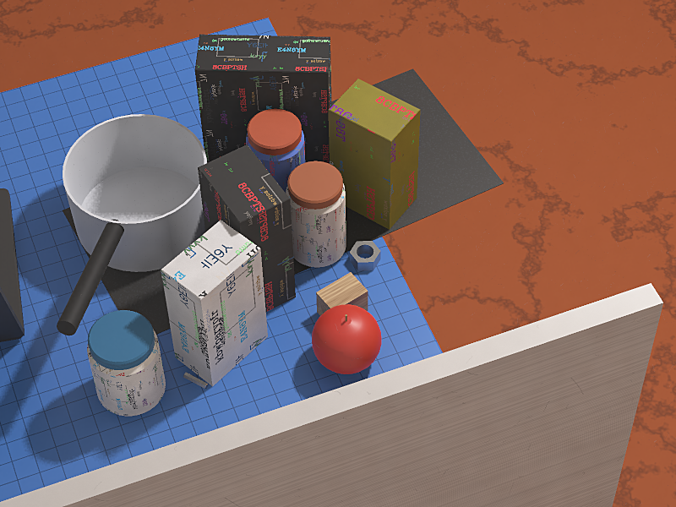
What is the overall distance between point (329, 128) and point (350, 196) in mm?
110

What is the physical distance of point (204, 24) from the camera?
10.448 ft

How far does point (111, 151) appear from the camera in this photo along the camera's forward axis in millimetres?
1972

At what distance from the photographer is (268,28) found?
2.16m

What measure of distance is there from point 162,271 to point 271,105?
281 millimetres

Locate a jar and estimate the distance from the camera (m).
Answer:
(317,214), 1.828 m

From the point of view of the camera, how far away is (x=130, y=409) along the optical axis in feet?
5.82

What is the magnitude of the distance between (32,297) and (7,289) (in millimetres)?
31

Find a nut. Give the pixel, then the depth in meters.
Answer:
(365, 249), 1.921 meters

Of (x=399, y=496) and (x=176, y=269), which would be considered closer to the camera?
(x=399, y=496)

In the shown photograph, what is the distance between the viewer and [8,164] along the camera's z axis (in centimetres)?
202.1

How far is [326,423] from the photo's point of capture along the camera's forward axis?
1.17 m

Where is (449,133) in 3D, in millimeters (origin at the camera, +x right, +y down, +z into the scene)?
(142, -152, 2042)

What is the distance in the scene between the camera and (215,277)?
169.8 cm

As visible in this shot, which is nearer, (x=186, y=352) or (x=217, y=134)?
(x=186, y=352)

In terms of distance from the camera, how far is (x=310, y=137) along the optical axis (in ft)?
6.30

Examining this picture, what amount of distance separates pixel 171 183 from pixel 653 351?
41.21 inches

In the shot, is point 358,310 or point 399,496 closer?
point 399,496

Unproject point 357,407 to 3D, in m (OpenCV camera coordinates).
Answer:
(0.014, 0.112, 1.170)
